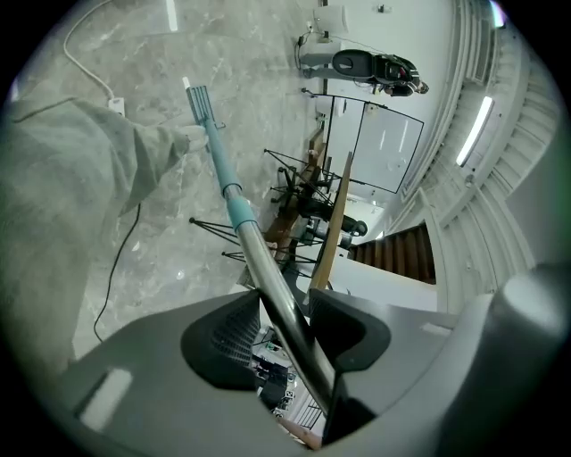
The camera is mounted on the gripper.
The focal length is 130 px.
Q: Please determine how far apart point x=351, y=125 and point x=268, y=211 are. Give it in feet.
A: 9.5
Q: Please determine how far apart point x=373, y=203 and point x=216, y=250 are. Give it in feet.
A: 14.7
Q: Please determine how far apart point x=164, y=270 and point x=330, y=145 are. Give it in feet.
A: 12.7
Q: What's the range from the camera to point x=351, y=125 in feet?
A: 8.1
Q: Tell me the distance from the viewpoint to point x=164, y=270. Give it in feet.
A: 1.9
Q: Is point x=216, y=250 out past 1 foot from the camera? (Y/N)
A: Y
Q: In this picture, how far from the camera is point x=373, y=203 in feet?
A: 12.4
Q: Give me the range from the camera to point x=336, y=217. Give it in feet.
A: 1.8
